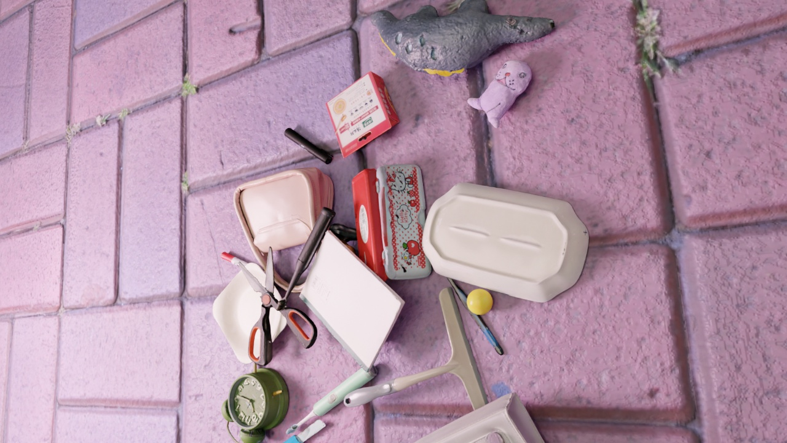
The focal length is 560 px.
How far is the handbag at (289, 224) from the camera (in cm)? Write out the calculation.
Edge pixels: (284, 171), (284, 289)
True span across the line of sight ≈ 22.8 cm
Span in pixels = 289 - 171 = 118 px
Depth = focal length × true span / span in pixels = 560 × 22.8 / 118 = 108.2 cm
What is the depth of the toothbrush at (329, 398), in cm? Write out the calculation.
Edge pixels: (286, 433), (374, 367)
True span across the line of sight ≈ 19.8 cm
Span in pixels = √((374 - 286)² + (433 - 367)²) = 110 px
Depth = focal length × true span / span in pixels = 560 × 19.8 / 110 = 100.8 cm
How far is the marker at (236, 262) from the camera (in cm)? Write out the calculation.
Edge pixels: (221, 253), (248, 269)
True span across the line of sight ≈ 6.5 cm
Span in pixels = √((248 - 221)² + (269 - 253)²) = 31 px
Depth = focal length × true span / span in pixels = 560 × 6.5 / 31 = 117.4 cm
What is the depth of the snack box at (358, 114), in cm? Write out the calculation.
Edge pixels: (335, 133), (390, 97)
True span across the line of sight ≈ 12.2 cm
Span in pixels = √((390 - 335)² + (133 - 97)²) = 66 px
Depth = focal length × true span / span in pixels = 560 × 12.2 / 66 = 103.5 cm
